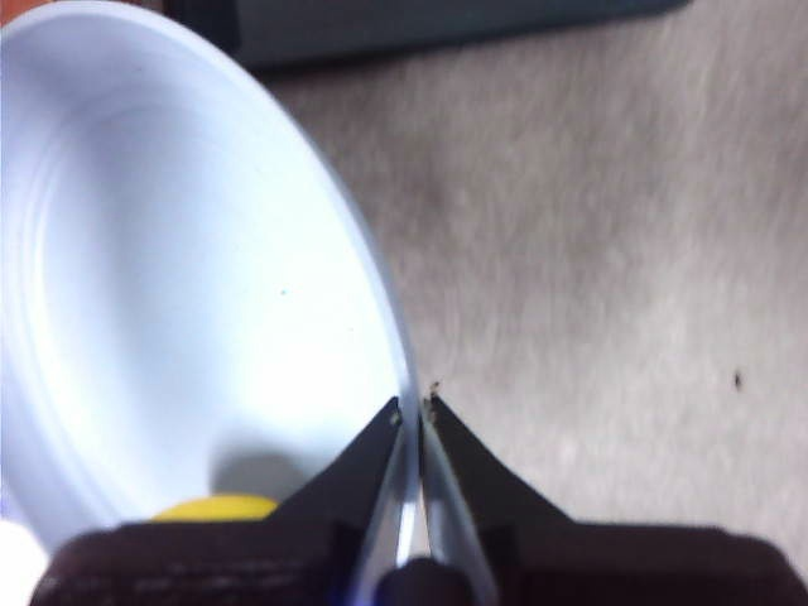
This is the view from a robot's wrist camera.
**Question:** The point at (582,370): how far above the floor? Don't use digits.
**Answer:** Zero centimetres

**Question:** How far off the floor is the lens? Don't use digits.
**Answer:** Twenty-three centimetres

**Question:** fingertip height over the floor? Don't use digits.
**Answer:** Twelve centimetres

